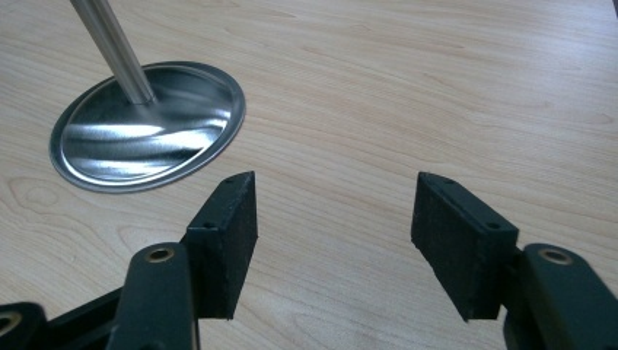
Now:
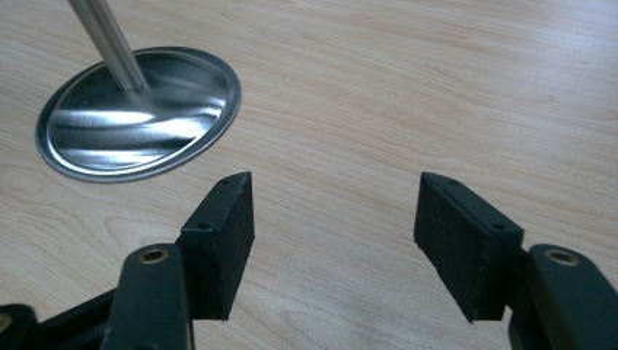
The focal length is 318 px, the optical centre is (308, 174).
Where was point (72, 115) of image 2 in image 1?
[84, 129]
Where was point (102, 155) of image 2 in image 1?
[114, 166]
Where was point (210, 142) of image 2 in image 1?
[217, 152]
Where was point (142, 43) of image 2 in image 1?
[150, 58]
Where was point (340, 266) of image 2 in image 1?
[344, 269]
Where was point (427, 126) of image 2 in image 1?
[426, 133]
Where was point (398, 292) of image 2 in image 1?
[401, 294]
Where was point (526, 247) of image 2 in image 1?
[521, 246]
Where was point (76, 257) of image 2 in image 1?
[90, 265]
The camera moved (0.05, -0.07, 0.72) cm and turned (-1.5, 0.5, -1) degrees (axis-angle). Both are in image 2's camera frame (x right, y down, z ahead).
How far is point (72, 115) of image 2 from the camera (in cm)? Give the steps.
Match in image 1: (84, 129)
Lens distortion: small
Without the rotation = (84, 129) rotated by (1.5, -0.5, 1) degrees = (80, 116)
Shift in x = 80 − 72 = 8 px, too small to triangulate
Estimated depth ≈ 22.3 cm
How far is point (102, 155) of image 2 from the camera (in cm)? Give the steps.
Match in image 1: (114, 166)
Lens distortion: small
Without the rotation = (114, 166) rotated by (1.5, -0.5, 1) degrees = (110, 154)
Shift in x = 110 − 102 = 8 px, too small to triangulate
Estimated depth ≈ 20.5 cm
